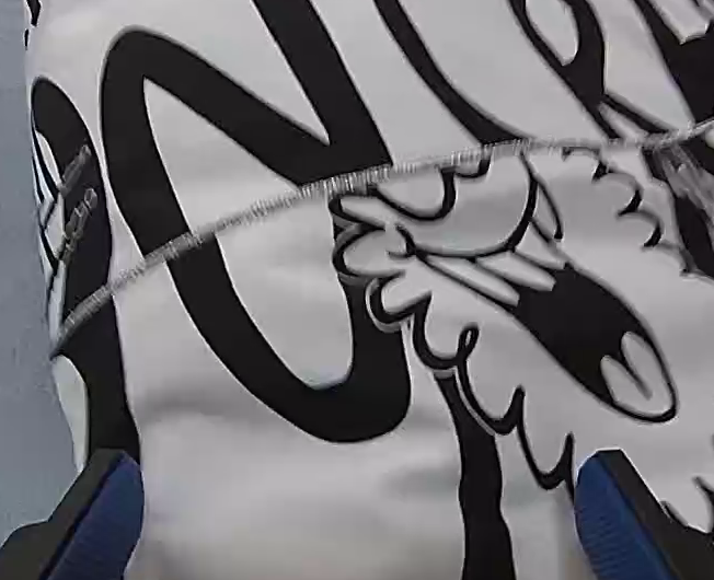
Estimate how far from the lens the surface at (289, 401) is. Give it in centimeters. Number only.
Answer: 13.4
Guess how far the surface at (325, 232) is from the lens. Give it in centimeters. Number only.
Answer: 15.5
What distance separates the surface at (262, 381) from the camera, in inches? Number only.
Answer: 5.3
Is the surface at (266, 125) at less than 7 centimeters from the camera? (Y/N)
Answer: N
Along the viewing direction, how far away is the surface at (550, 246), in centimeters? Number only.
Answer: 16.9
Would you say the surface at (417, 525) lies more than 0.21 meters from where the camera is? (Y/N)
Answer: N
